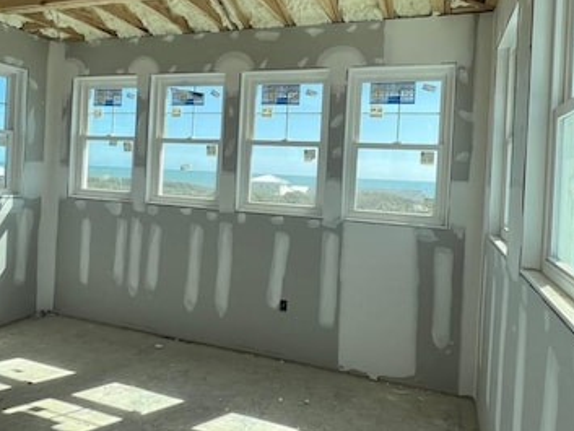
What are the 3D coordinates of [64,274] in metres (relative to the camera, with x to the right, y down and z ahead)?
(-2.33, 0.58, 4.61)

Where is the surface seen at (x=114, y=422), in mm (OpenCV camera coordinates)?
(-1044, 1235, 2758)

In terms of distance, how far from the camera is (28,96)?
13.9 feet

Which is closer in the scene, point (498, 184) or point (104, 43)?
point (498, 184)

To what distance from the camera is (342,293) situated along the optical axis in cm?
358

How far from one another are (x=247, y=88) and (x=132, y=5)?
49.4 inches

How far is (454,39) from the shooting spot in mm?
3132

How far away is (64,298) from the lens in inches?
183

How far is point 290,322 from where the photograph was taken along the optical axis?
375cm

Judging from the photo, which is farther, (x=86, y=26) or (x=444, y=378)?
(x=86, y=26)

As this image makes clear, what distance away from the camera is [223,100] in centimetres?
386

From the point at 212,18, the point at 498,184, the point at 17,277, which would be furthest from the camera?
the point at 17,277

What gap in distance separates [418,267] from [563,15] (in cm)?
217

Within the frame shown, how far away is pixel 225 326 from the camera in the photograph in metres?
3.98

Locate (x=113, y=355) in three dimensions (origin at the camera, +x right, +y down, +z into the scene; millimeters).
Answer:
(-1456, 1148, 3755)

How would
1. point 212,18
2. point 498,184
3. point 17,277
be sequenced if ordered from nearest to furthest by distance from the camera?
point 498,184
point 212,18
point 17,277

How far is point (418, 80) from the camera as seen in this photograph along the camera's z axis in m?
3.33

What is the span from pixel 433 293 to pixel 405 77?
5.64 ft

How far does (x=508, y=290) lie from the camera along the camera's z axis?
6.55ft

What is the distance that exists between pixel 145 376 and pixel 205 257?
109cm

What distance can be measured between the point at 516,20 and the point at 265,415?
275 centimetres

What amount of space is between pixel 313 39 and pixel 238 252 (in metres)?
1.97

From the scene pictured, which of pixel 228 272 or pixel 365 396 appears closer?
pixel 365 396
